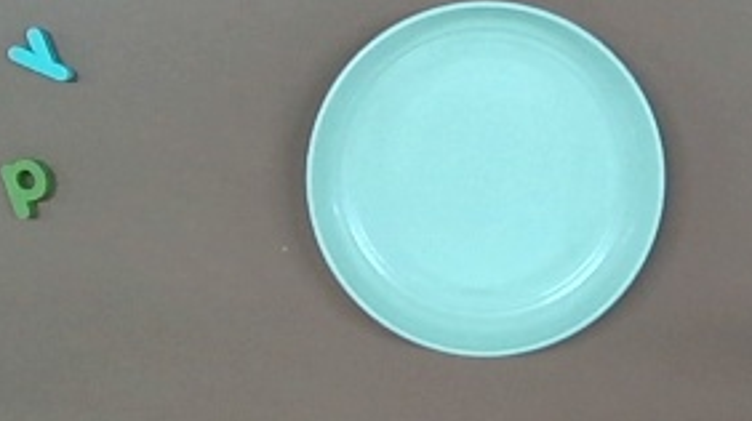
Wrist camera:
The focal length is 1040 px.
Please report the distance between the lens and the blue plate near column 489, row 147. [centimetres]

58.7 cm.

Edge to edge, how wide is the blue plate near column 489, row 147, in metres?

0.198 m.

